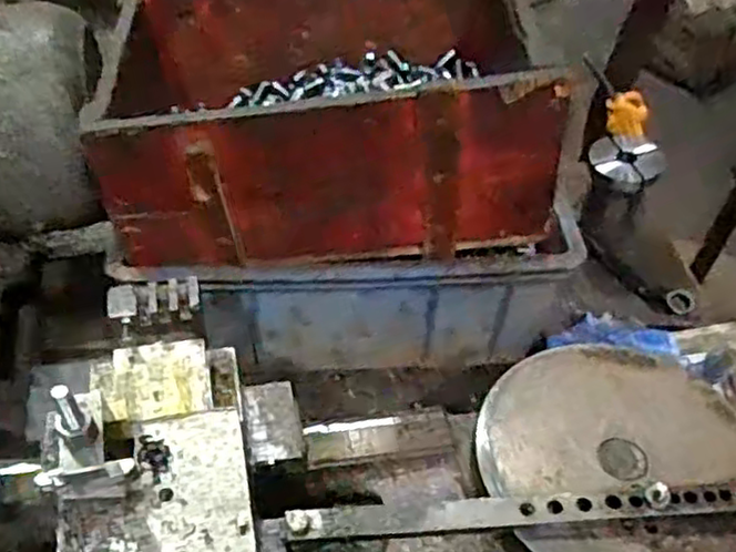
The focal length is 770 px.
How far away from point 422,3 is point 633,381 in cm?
40.4

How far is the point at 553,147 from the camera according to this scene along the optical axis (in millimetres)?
602

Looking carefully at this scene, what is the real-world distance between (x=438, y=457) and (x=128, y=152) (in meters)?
0.331

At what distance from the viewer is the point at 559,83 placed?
557 mm

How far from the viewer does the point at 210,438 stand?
46.2cm

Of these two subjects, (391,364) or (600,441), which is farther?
(391,364)

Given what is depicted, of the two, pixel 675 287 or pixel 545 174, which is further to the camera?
pixel 675 287

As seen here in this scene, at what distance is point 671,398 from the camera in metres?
0.568

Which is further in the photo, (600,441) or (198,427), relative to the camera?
(600,441)

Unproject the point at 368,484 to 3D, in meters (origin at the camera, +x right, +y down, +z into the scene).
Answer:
(0.000, 0.156, 0.564)

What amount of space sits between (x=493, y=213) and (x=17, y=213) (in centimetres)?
40.7

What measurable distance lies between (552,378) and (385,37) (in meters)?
0.386

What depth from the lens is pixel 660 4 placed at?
858 millimetres

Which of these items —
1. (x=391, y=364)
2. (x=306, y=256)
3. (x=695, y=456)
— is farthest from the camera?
(x=391, y=364)

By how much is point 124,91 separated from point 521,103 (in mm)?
397

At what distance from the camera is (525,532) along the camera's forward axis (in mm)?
490

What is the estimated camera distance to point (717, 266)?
173.8cm

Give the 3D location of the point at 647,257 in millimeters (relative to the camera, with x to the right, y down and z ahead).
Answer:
(285, -16, 839)

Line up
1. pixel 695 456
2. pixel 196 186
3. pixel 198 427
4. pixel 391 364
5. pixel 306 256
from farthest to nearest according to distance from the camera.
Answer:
pixel 391 364, pixel 306 256, pixel 196 186, pixel 695 456, pixel 198 427

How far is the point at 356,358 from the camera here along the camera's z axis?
74.5cm

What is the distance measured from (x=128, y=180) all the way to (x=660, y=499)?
44.1 centimetres

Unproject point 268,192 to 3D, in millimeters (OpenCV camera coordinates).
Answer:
(-81, -67, 625)

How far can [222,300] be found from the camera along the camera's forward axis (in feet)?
2.238
